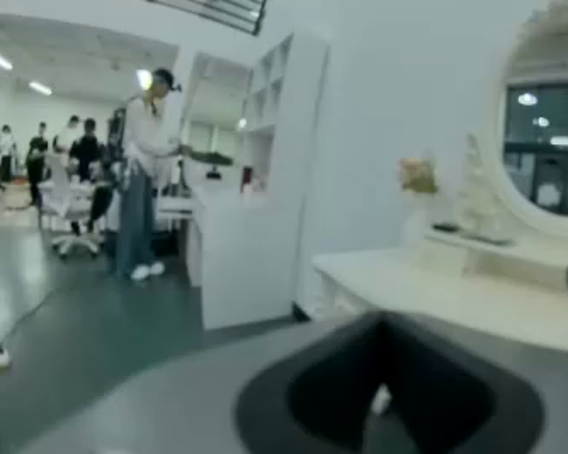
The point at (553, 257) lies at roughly 36.7cm from the camera.
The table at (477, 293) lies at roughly 42.9cm from the camera.
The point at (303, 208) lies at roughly 163.3cm from the camera.
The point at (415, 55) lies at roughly 81.4cm from the camera.
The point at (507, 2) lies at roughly 42.5cm from the camera.
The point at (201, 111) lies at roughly 387.5cm from the camera.
